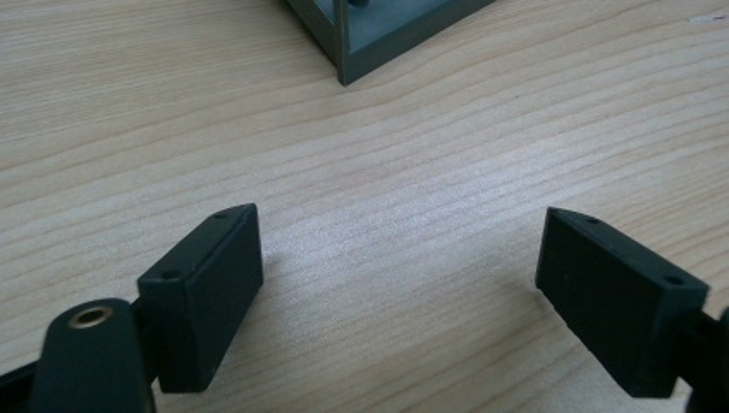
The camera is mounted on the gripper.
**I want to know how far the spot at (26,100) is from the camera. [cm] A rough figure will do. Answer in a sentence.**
The spot at (26,100) sits about 13 centimeters away.

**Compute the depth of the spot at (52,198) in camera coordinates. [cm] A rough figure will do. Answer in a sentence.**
The spot at (52,198) sits about 11 centimeters away.

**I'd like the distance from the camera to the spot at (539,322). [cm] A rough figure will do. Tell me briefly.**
Somewhere near 10 centimeters.

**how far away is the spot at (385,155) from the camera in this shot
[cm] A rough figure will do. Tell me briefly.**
Somewhere near 13 centimeters.

